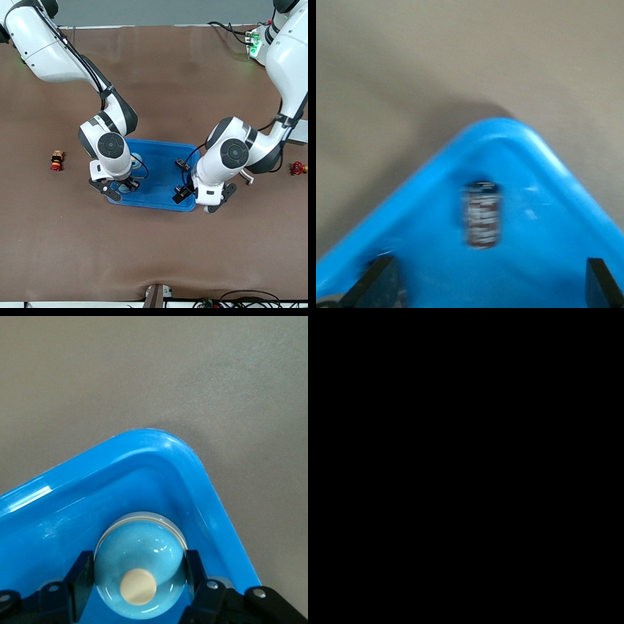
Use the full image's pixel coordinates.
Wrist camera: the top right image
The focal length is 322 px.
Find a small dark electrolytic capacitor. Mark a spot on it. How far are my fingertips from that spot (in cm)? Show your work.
Where the fingertips would meet: at (491, 275), depth ≈ 16.4 cm
Small dark electrolytic capacitor: at (481, 215), depth ≈ 23.4 cm
Ahead = object depth - fingertip depth = 23.4 - 16.4 = 7.0 cm
Right of the fingertips ≈ -1.1 cm
Down from the fingertips ≈ -1.8 cm
Distance = √(ahead² + right² + down²) = √(7.0² + (-1.1)² + (-1.8)²) = 7.3 cm
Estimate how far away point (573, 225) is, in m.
0.283
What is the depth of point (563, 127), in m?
0.257
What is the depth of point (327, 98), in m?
0.223
